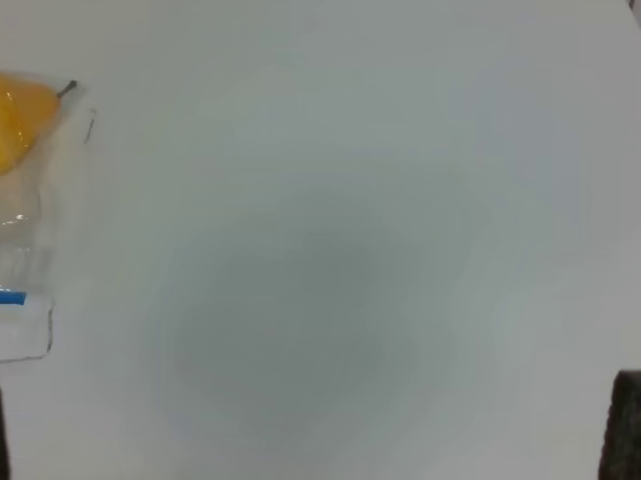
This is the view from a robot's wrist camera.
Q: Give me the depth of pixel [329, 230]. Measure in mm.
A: 495 mm
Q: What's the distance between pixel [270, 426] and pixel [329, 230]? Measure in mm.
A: 134 mm
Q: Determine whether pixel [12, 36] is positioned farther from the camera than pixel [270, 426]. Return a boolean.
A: true
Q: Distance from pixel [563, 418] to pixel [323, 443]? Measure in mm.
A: 121 mm
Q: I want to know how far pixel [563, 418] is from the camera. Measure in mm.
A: 421 mm
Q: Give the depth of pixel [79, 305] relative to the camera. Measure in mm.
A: 454 mm
